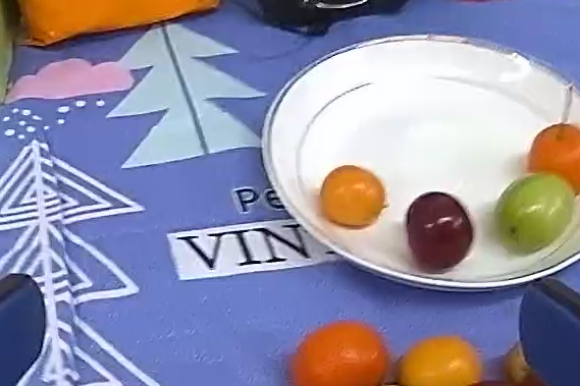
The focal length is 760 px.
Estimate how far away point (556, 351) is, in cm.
11.9
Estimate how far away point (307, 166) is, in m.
0.416
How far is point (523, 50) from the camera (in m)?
0.517
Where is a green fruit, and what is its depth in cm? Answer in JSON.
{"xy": [538, 207], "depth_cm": 35.3}
